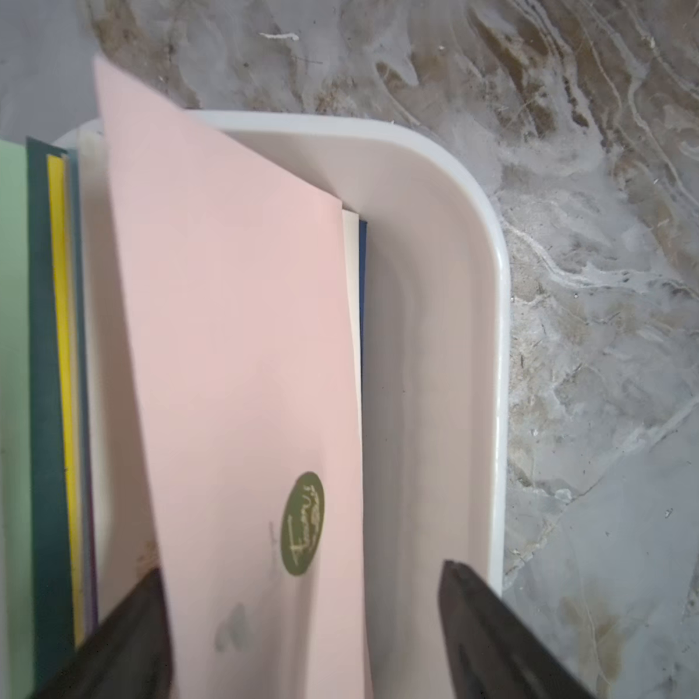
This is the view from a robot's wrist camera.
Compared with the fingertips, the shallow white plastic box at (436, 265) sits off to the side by 2 inches to the right.
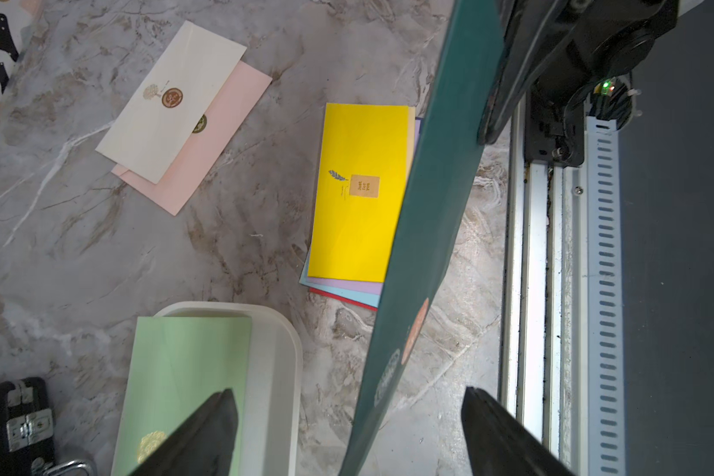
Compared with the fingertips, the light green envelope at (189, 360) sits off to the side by 6 inches to the left.
